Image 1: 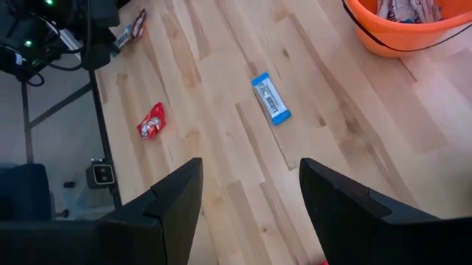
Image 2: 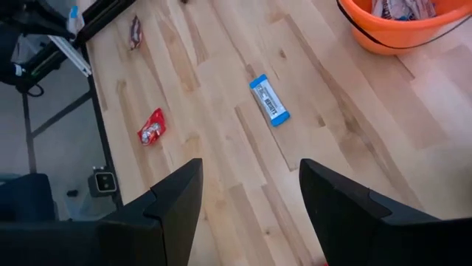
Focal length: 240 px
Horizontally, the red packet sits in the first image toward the left.
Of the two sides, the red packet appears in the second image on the left.
